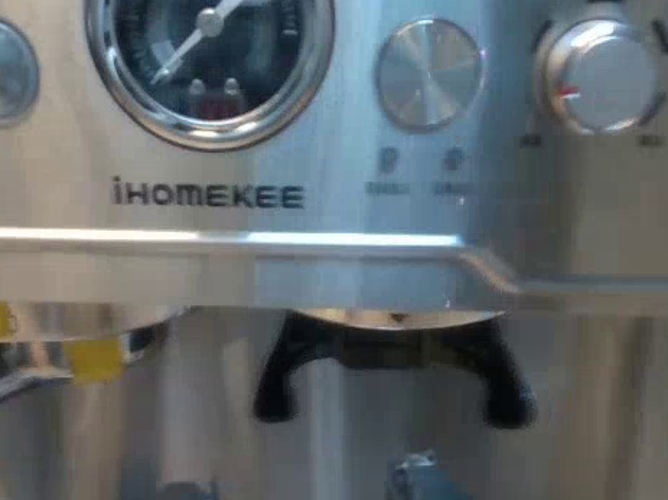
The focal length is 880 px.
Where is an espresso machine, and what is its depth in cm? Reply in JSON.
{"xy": [234, 284], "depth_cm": 19.0}
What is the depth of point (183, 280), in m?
0.19
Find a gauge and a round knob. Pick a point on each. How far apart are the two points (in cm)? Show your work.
Gauge: at (211, 59), depth ~ 17.7 cm
Round knob: at (430, 71), depth ~ 17.2 cm
Difference across the image ~ 4.3 cm
Depth difference = 17.7 - 17.2 = 0.5 cm
Straight-line distance = sqrt(difference across the image**2 + depth difference**2) = sqrt(4.3**2 + 0.5**2) = 4.3 cm
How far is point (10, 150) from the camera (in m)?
0.18
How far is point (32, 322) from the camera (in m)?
0.22
